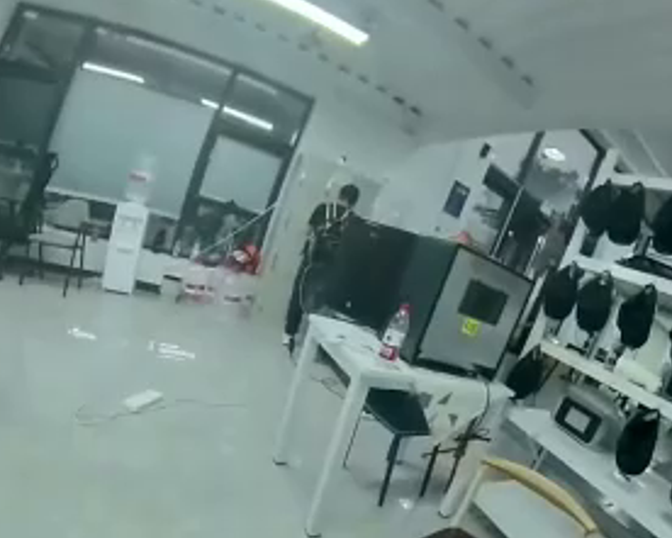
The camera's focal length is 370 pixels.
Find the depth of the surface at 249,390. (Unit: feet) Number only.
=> 7.6
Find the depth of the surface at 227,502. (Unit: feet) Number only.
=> 4.2
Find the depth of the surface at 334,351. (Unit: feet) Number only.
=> 4.3
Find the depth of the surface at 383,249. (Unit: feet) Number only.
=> 5.4
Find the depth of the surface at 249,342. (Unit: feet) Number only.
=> 10.6
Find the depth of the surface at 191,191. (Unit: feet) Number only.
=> 13.6
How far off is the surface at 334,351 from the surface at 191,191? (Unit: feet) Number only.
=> 11.3
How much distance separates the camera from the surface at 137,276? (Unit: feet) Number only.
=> 12.7
